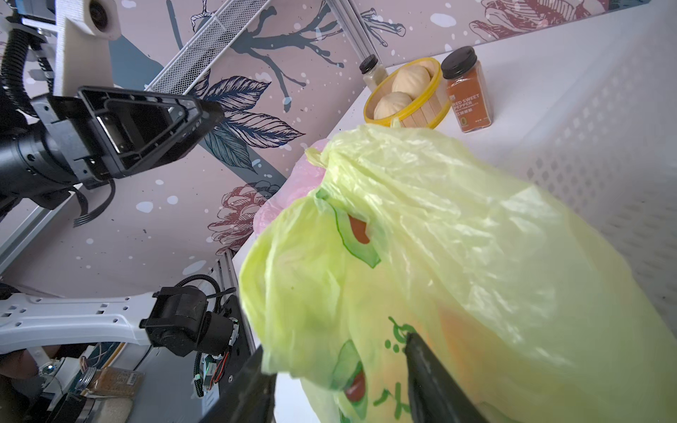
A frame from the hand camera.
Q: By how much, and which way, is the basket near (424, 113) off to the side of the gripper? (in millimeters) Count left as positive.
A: -146
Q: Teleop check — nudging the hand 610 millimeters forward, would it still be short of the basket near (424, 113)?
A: No.
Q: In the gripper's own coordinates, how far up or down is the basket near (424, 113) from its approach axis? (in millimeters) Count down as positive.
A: -41
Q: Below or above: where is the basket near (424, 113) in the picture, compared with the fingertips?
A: Above.
